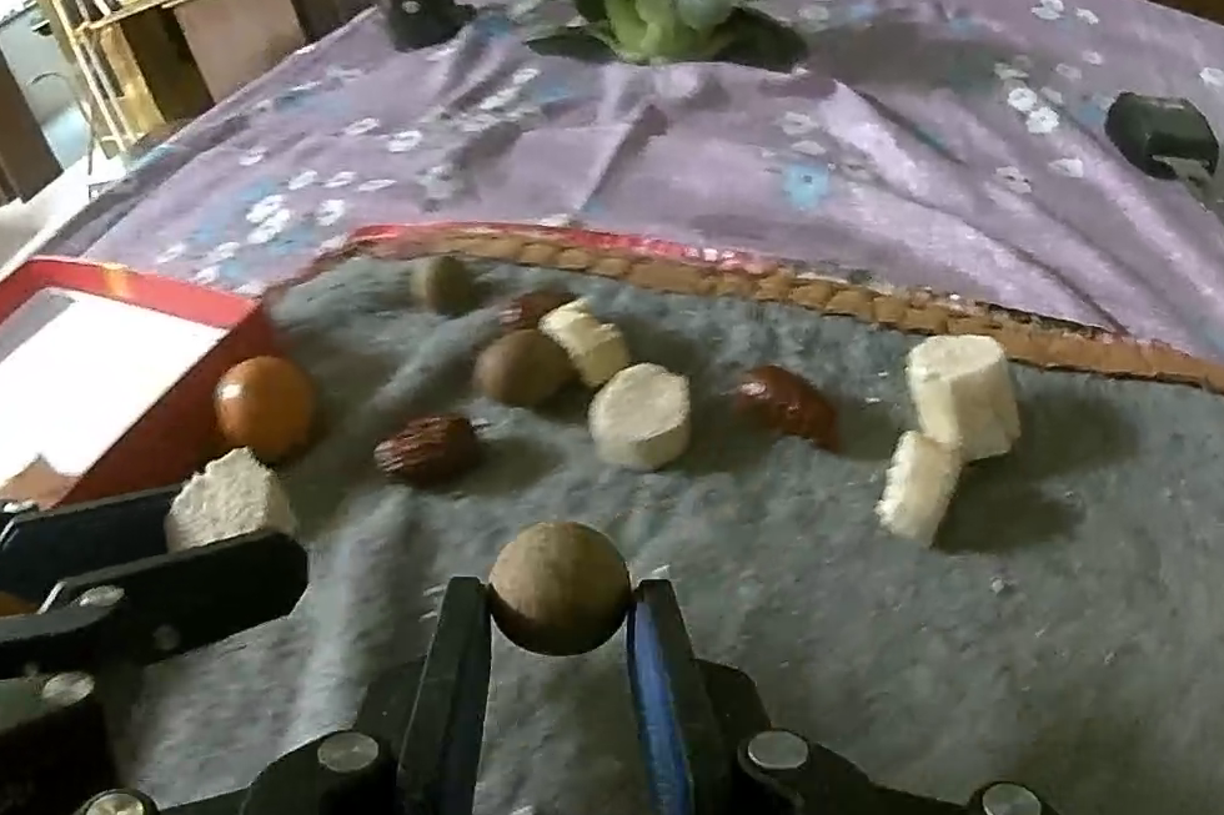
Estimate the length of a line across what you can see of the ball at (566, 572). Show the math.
True size: about 2.2 cm
Opposite edges: (528, 650), (590, 526)
Size in pixels = sqrt((590 - 528)^2 + (650 - 526)^2) = 139 px
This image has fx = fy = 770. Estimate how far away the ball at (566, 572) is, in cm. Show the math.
Depth = focal length * true size / size in pixels = 770 * 2.2 / 139 = 12.2 cm
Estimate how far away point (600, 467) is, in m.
0.216
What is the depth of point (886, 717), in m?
0.149
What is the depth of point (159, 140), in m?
1.521
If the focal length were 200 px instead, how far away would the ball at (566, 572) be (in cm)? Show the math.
Depth = focal length * true size / size in pixels = 200 * 2.2 / 139 = 3.2 cm
